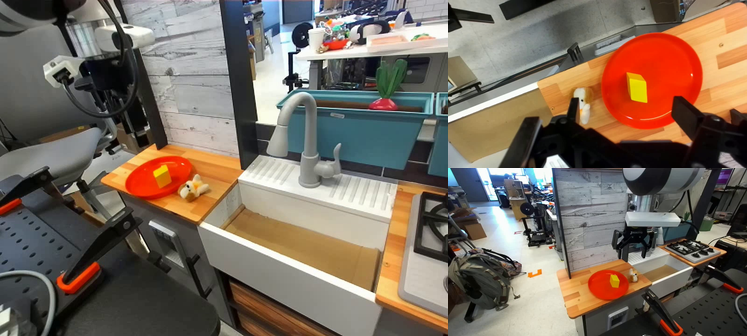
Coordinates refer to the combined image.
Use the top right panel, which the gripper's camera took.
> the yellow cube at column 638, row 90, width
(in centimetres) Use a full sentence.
In reality, the yellow cube at column 638, row 90 is 3.2 centimetres wide.
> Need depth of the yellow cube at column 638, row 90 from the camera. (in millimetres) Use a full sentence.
The yellow cube at column 638, row 90 has a depth from the camera of 277 millimetres.
